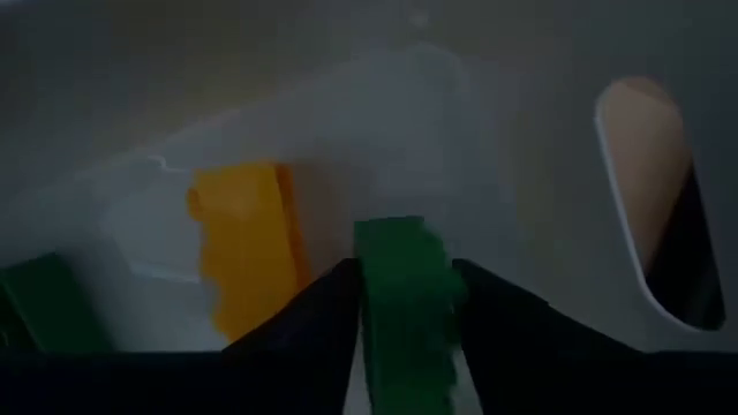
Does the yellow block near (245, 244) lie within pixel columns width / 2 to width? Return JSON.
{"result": "no"}
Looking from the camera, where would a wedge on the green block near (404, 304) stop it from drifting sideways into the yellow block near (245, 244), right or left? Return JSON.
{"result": "left"}
